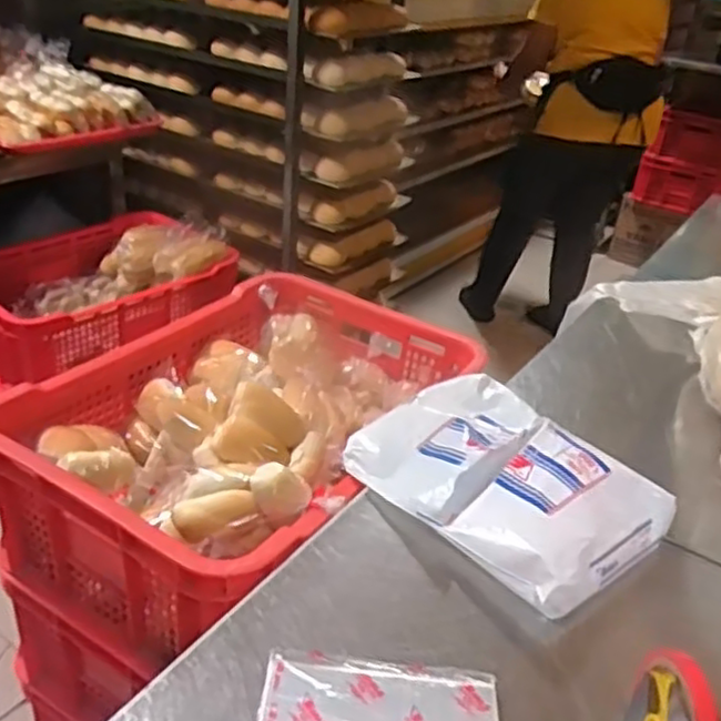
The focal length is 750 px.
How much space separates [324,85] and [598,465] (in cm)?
109.6

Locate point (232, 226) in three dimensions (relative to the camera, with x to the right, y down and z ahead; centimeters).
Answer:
(-31.2, -32.5, 181.9)

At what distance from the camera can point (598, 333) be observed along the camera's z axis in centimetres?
104.7

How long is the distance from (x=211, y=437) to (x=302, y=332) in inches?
11.14

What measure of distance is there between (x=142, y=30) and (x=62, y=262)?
1.887ft

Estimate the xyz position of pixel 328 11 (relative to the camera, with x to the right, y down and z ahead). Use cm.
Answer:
(-6.2, -68.4, 147.0)

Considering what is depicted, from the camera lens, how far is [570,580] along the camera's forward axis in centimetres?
57.5

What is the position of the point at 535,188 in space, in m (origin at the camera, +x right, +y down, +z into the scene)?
(0.524, -0.518, 2.261)

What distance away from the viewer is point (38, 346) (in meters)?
1.27

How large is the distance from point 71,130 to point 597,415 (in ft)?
3.84

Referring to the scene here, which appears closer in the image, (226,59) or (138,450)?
(138,450)

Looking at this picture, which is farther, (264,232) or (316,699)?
(264,232)

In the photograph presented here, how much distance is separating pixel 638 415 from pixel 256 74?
3.840ft

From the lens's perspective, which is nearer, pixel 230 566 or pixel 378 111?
pixel 230 566

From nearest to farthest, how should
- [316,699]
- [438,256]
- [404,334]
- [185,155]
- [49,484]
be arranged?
[316,699] < [49,484] < [404,334] < [185,155] < [438,256]

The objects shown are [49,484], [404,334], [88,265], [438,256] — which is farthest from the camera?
[438,256]

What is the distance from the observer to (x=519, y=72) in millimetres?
2134

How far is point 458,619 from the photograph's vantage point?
580 millimetres

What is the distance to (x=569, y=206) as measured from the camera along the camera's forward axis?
2.29 metres

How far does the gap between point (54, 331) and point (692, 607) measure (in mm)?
1058

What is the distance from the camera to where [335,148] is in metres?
1.64

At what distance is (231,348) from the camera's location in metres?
1.01

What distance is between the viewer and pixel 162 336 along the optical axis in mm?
924
